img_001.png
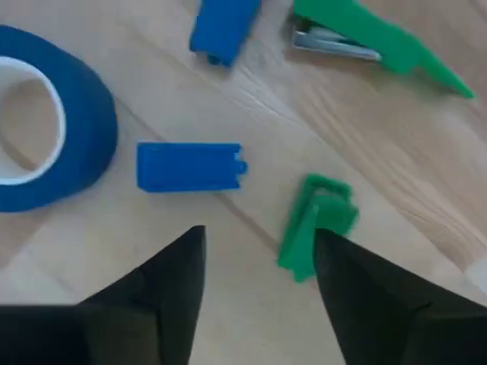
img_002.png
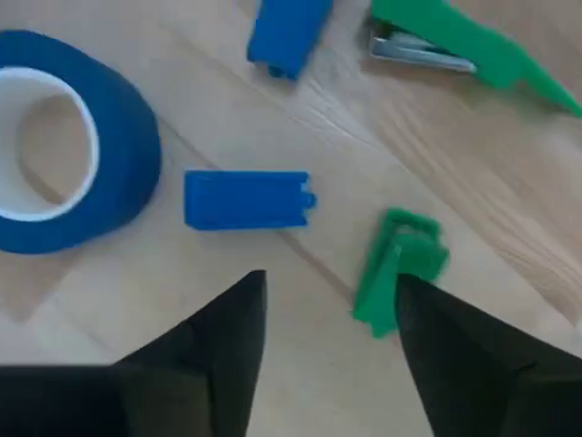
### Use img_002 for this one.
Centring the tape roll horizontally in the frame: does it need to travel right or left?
right

